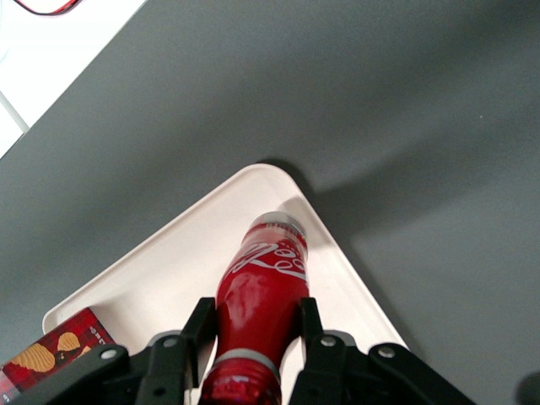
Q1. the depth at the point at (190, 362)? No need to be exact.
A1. 110 millimeters

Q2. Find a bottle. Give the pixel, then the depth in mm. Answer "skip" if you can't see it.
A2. (261, 291), 134 millimeters

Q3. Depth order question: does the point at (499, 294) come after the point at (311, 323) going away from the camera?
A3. yes

